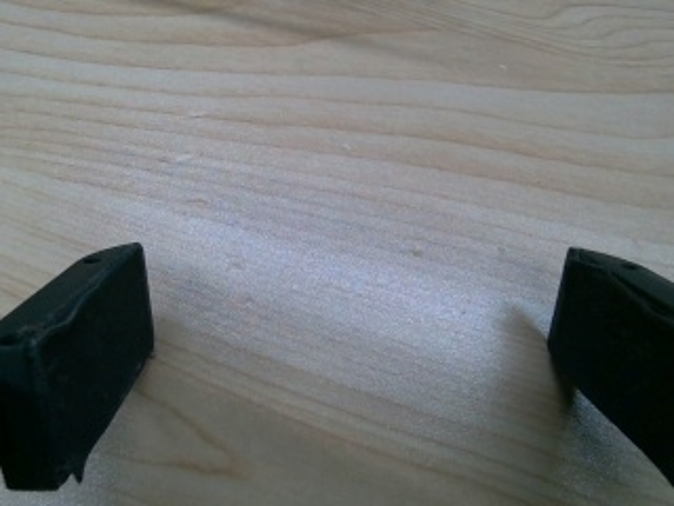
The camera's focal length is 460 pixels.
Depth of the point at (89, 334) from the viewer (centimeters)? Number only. 6.6
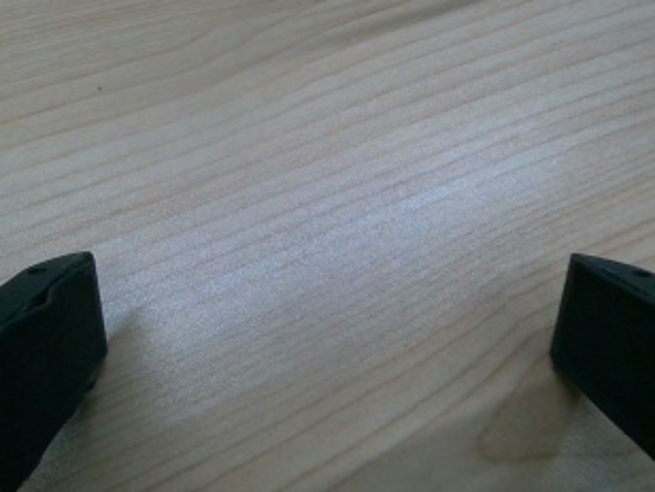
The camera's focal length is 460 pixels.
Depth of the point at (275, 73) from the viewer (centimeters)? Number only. 13.1
